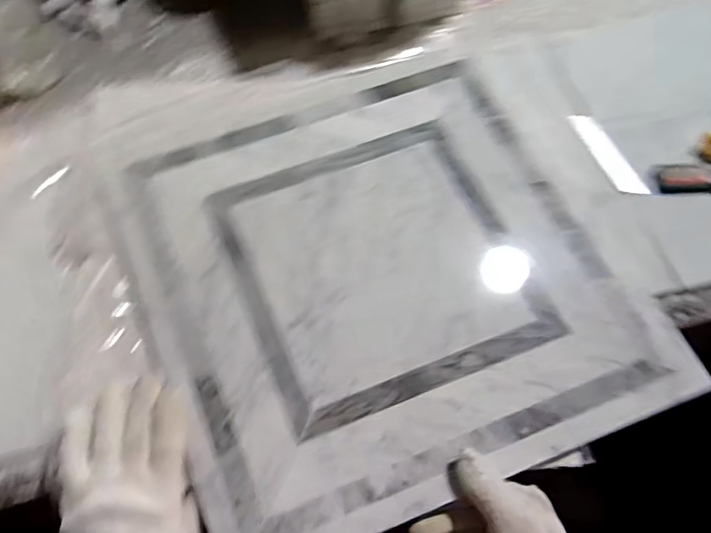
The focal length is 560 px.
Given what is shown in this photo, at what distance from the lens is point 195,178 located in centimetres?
51.4

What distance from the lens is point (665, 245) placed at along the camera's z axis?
0.548 metres

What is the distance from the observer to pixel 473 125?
1.840 ft

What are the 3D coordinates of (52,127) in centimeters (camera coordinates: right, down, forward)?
(-29.9, -13.6, 54.6)

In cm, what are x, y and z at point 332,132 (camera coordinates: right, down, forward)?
(-2.4, -12.7, 55.0)

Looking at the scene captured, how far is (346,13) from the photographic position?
62.1cm

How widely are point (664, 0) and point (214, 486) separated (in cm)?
67.6

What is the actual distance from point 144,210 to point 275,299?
0.148 metres

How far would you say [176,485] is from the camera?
1.283ft

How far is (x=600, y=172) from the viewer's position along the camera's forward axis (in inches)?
21.84

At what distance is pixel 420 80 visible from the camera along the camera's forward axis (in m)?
0.582

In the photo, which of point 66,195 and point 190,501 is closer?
point 190,501

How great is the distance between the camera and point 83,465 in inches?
15.39

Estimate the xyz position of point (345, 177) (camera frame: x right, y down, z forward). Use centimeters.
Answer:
(-1.1, -8.0, 52.7)

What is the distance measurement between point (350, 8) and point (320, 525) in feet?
1.678

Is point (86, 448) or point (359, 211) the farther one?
point (359, 211)

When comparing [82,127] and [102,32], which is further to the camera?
[102,32]

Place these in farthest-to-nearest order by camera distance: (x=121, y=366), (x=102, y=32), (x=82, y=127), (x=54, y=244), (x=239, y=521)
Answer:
(x=102, y=32), (x=82, y=127), (x=54, y=244), (x=121, y=366), (x=239, y=521)

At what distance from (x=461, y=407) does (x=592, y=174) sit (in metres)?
0.264

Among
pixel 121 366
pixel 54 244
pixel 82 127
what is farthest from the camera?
pixel 82 127

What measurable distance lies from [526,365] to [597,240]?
0.133 metres

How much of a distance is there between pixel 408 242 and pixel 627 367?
19.9cm

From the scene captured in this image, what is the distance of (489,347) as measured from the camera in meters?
0.458
